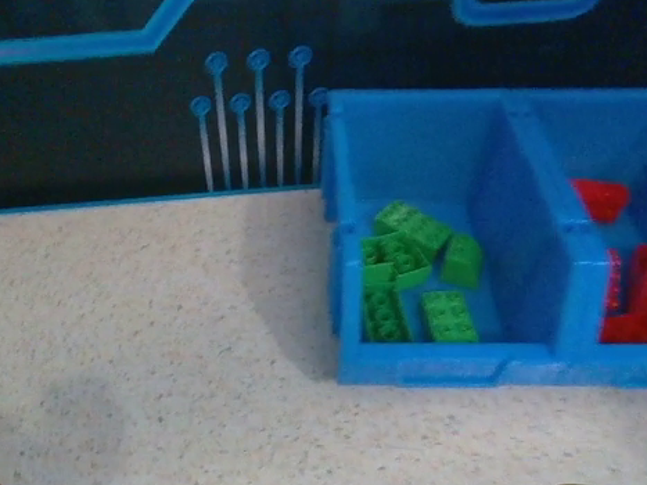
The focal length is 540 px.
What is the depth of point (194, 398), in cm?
40.4
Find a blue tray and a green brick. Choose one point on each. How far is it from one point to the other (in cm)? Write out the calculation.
Blue tray: at (489, 161), depth ≈ 45.8 cm
Green brick: at (462, 269), depth ≈ 44.2 cm
Difference in the image plane ≈ 9.9 cm
Depth difference = 45.8 - 44.2 = 1.6 cm
Straight-line distance = √(difference in the image plane² + depth difference²) = √(9.9² + 1.6²) = 10.0 cm
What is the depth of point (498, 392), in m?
0.400
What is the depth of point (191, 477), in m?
0.366
